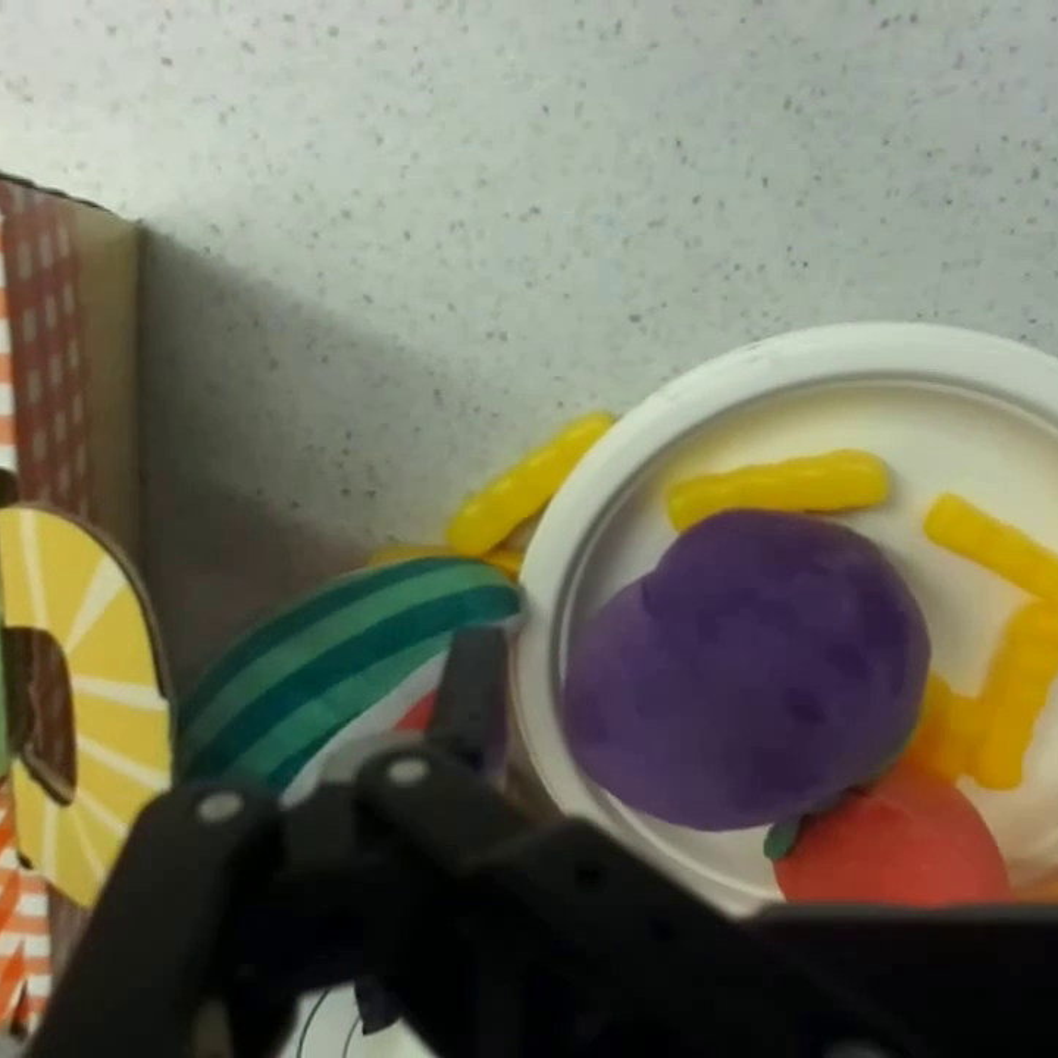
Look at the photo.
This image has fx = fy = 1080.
Prompt: If the purple plushie were pushed sideways toward the image's nearest edge, would it go left or right?
Response: Right.

Prompt: To move the purple plushie closer to the middle of the picture, which way would it have to go, left or right?
Response: Left.

